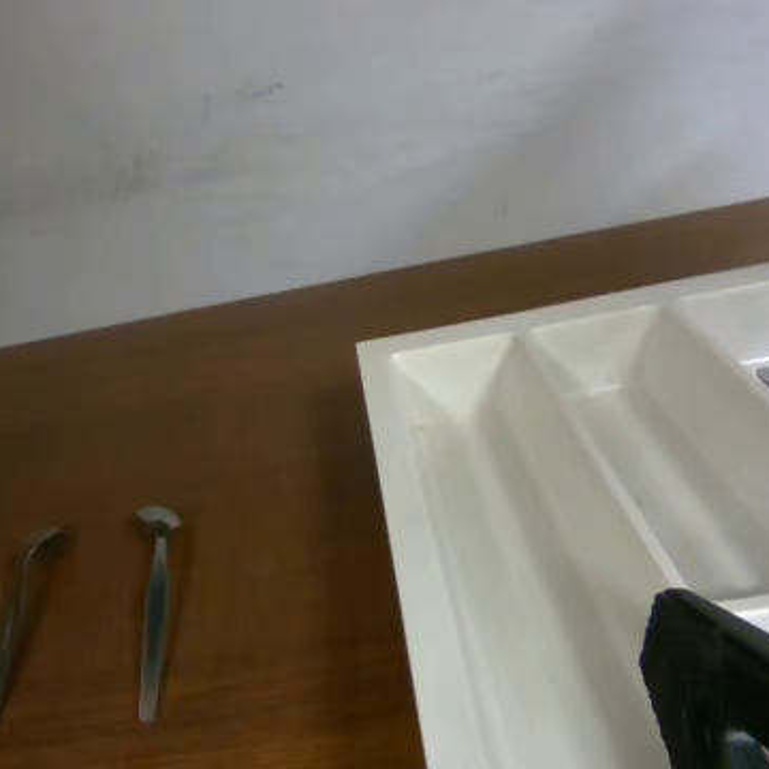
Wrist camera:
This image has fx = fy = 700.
the slim metal utensil at 161,520 from gripper fingertips (mm) ... 310
